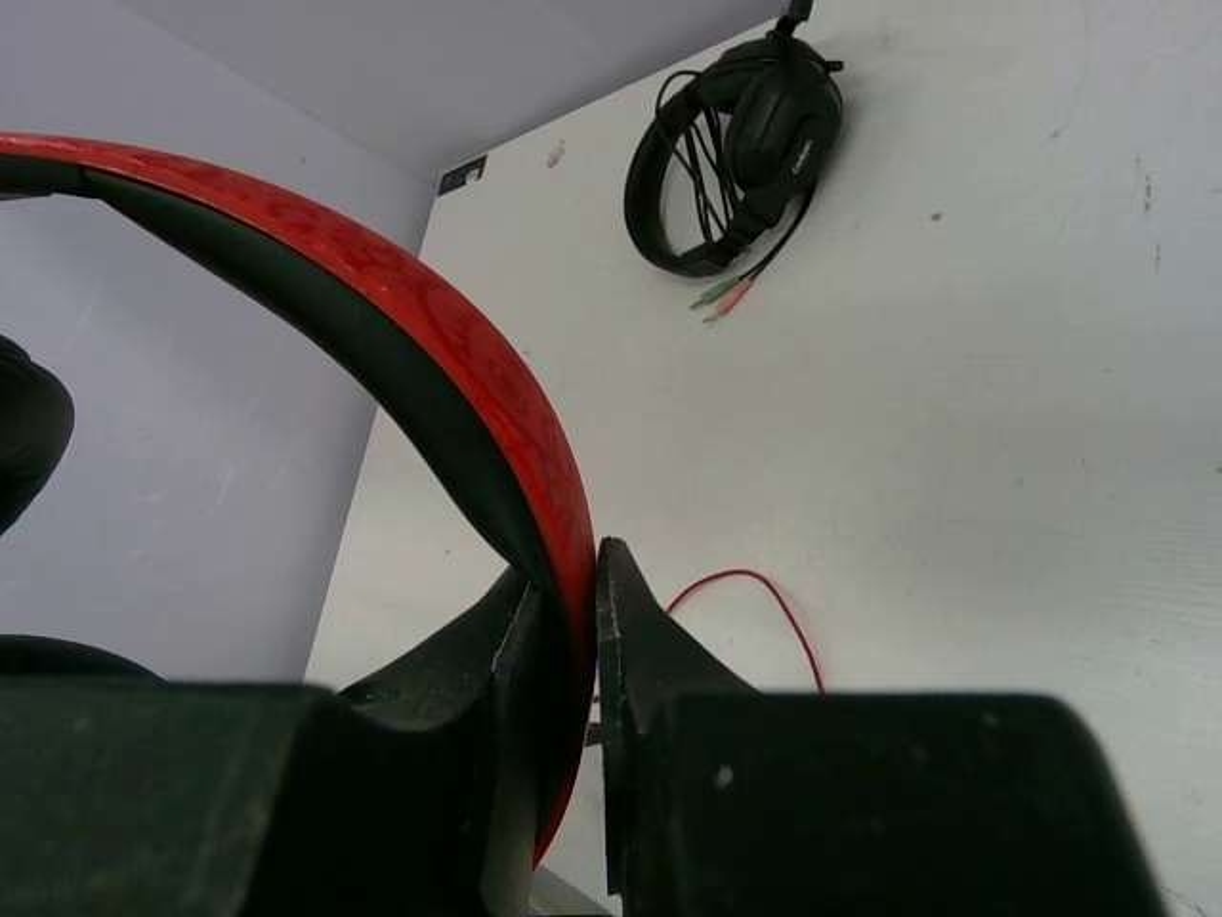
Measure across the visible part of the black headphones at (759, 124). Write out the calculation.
Real span ≈ 19.9 cm
Edges: (632, 235), (833, 61)
Apparent span = √((833 − 632)² + (235 − 61)²) = 266 px
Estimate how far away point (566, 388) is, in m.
0.689
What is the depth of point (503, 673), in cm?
8.4
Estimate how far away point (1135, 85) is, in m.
0.401
